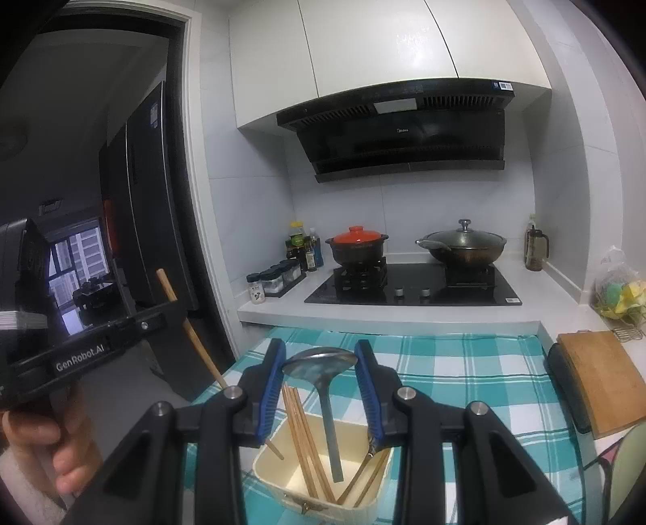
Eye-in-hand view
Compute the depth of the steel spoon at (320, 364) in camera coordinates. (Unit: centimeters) about 11.5 cm
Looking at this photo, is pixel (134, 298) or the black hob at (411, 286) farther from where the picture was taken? pixel (134, 298)
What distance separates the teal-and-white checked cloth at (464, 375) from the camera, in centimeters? about 47.1 cm
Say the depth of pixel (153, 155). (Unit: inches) about 30.9 in
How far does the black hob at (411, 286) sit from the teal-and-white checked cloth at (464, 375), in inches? about 17.4 in
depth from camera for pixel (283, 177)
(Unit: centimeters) about 121.5 cm
